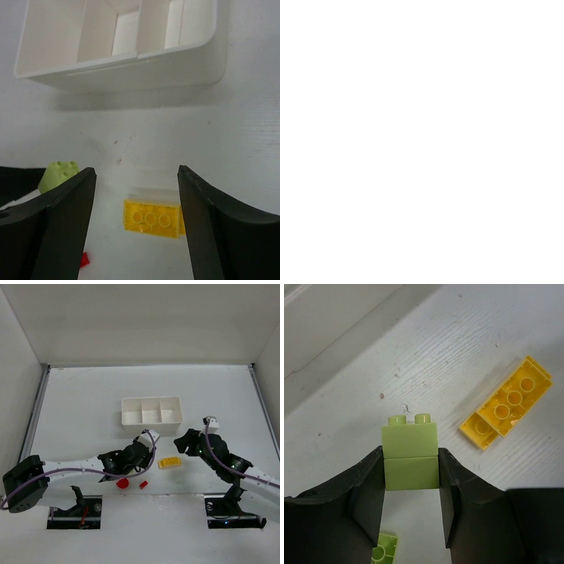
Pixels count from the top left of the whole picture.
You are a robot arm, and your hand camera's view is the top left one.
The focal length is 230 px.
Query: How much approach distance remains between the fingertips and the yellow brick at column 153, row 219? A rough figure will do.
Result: 1 cm
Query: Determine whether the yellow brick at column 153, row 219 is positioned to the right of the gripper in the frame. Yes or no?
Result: yes
